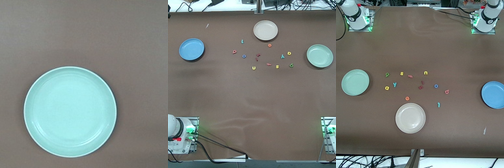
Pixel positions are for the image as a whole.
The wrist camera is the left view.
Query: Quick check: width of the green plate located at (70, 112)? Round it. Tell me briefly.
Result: Probably around 8 inches.
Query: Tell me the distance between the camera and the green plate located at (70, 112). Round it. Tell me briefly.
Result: Maybe 22 inches.
